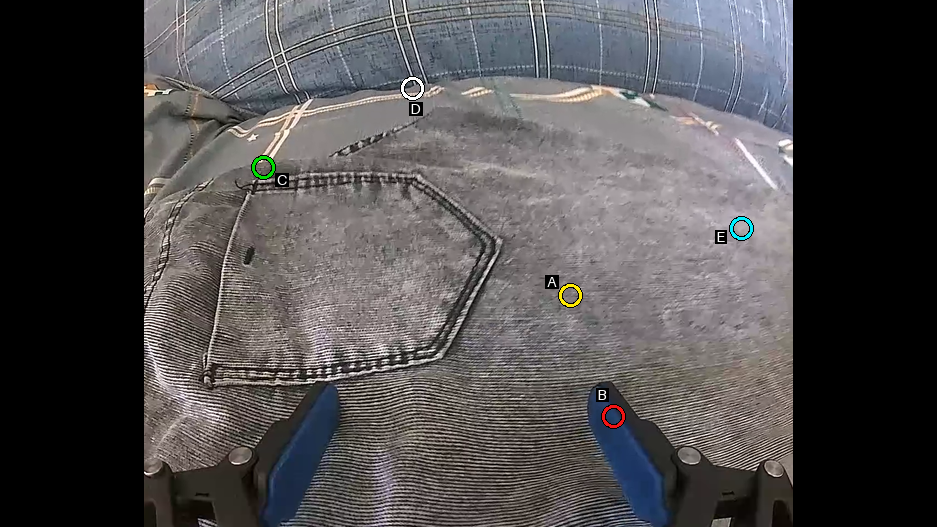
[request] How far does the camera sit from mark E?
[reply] 16.1 cm.
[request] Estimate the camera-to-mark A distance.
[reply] 13.6 cm.
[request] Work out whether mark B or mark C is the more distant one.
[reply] Mark C.
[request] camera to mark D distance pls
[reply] 33.8 cm.
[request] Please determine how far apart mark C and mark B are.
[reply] 20.1 cm.
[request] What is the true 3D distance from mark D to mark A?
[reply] 30.6 cm.
